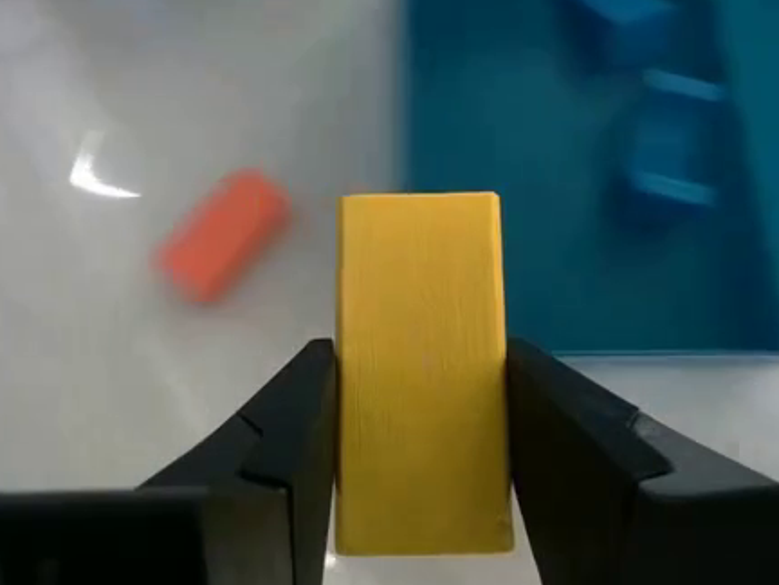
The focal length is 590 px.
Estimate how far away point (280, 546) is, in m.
0.060
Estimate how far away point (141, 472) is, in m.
0.239
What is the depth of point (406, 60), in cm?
29.7
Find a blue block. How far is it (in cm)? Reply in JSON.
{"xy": [621, 15], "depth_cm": 27.5}
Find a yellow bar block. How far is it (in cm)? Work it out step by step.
Pixel: (424, 481)
Endpoints: (418, 196), (425, 554)
Size in the image = sqrt((425 - 418)^2 + (554 - 196)^2) = 358 px
Real size: about 5.5 cm
Depth = focal length * real size / size in the image = 590 * 5.5 / 358 = 9.1 cm
